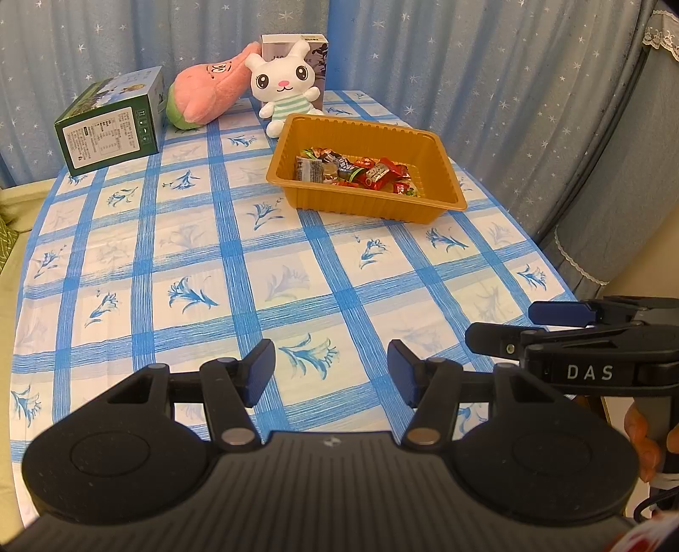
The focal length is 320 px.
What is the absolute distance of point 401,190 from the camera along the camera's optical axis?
47.2 cm

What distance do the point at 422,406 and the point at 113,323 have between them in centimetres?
36.0

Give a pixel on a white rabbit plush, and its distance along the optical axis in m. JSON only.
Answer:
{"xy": [287, 85], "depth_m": 0.509}

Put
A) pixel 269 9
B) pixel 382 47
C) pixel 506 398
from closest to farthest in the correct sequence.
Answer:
pixel 506 398 → pixel 269 9 → pixel 382 47

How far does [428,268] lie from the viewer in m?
0.405

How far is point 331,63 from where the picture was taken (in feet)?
2.502

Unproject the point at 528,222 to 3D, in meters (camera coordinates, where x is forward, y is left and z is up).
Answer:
(1.244, -0.906, 0.211)

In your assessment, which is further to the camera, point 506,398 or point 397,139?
point 397,139

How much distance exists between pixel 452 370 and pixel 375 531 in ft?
0.204

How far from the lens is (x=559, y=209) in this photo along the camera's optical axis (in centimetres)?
112.9

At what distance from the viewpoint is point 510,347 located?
14.9cm

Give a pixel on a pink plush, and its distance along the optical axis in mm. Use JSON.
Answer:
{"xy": [208, 96], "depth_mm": 521}

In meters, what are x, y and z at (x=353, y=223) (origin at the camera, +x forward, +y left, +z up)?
(0.445, -0.032, 0.064)

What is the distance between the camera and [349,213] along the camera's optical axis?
44.9 cm

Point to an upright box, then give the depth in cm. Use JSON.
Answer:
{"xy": [293, 45], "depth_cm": 51.1}

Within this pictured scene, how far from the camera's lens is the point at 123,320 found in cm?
30.6

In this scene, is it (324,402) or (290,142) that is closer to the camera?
(324,402)

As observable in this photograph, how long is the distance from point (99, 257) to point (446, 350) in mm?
465

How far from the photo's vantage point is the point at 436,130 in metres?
0.892

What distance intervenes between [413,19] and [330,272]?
0.751 metres

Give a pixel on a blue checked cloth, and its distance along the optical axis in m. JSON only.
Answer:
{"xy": [255, 255], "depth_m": 0.389}

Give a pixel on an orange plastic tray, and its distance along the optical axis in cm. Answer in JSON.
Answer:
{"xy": [441, 157], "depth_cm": 47.5}

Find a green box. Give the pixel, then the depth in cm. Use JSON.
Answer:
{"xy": [110, 123], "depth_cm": 43.1}
